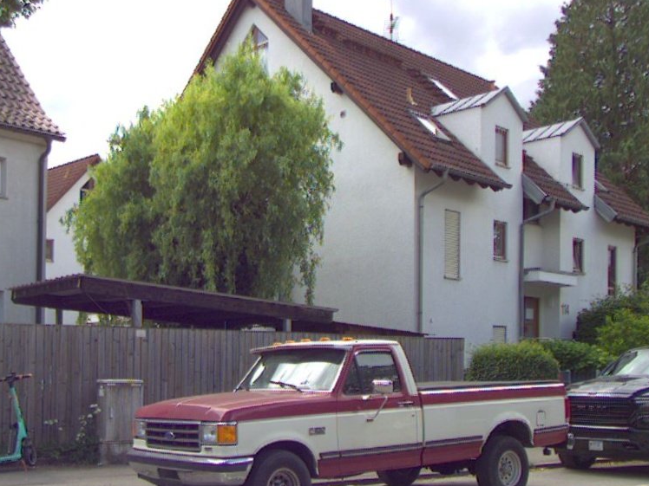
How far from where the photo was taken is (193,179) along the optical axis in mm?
16998

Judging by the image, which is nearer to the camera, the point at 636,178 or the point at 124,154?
the point at 124,154

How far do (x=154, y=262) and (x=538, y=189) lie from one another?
11302 mm

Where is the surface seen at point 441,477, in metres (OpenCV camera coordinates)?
(1.53, 3.04, 11.71)

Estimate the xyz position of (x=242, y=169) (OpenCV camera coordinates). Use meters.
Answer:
(-1.61, -1.37, 16.73)

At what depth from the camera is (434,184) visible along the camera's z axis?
72.5ft

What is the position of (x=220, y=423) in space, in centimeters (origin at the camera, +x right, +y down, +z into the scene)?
(-97, 162, 791)

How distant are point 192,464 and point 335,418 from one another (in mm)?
1568

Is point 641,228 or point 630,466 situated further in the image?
point 641,228

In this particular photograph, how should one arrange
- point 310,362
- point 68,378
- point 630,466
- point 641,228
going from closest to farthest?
point 310,362, point 68,378, point 630,466, point 641,228

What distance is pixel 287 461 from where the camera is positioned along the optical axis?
8.32 m

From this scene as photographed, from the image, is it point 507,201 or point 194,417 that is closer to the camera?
point 194,417

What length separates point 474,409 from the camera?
33.2 ft

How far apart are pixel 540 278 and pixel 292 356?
17.9 m

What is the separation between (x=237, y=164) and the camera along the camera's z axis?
653 inches

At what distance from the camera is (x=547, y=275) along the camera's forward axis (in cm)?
2522

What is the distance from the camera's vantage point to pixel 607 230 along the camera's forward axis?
2942 cm

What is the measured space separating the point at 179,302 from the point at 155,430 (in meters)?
6.66

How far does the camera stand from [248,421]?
8029 mm

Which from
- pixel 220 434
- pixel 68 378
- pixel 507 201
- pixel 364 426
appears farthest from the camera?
pixel 507 201

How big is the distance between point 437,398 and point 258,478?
2593 millimetres

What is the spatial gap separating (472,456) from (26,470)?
5.40 m

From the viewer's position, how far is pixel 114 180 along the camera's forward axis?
18121mm
